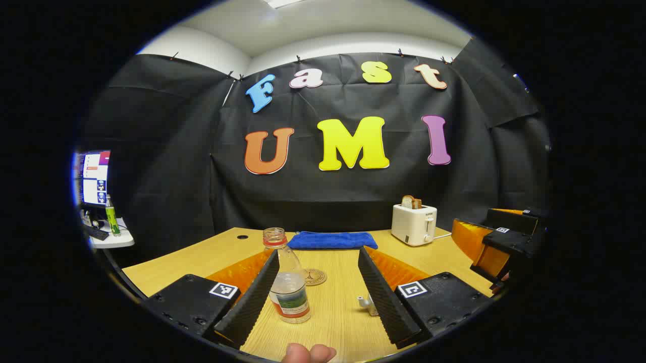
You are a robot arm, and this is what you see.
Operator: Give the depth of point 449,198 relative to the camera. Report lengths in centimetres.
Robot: Point 449,198 sits about 60.3 centimetres away.
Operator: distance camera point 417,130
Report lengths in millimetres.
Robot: It's 669 millimetres away.
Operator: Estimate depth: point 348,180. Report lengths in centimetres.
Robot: 71.6 centimetres.
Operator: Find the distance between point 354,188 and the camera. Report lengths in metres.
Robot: 0.708 metres.
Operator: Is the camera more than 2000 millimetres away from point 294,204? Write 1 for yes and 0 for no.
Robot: 0
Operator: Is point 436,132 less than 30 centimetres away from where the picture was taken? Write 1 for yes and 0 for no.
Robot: 0
